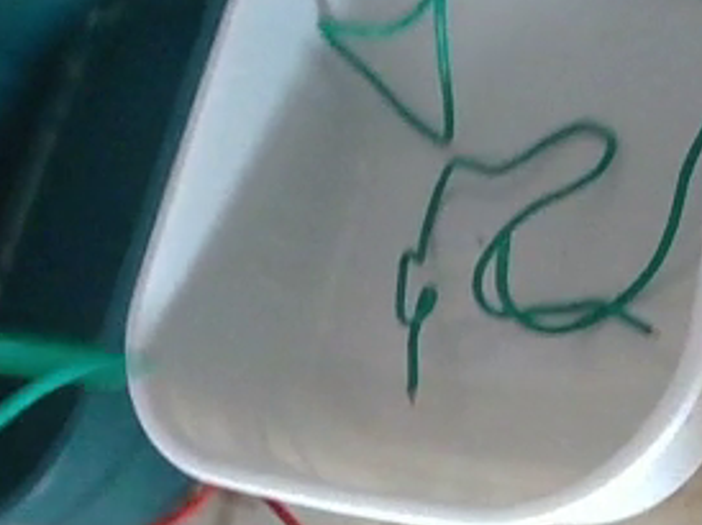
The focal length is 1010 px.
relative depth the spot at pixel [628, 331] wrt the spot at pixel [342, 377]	-4.6 cm
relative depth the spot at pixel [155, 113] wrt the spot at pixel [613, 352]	14.6 cm
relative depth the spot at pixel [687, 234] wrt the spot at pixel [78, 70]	-18.2 cm
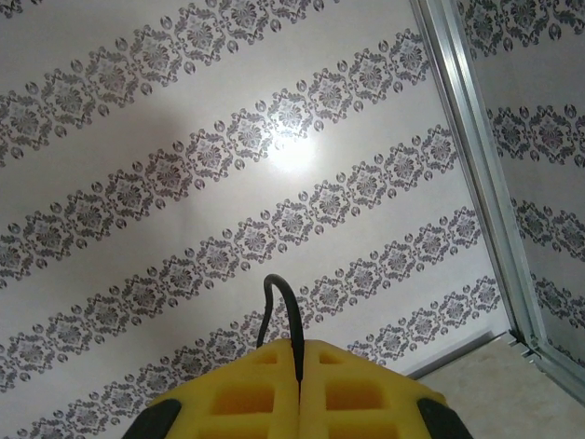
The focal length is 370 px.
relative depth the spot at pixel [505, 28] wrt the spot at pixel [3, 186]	-6.7 cm
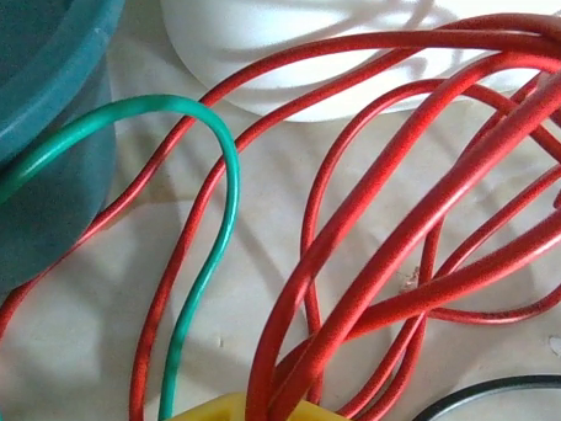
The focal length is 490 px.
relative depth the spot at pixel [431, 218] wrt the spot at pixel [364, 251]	-7.3 cm
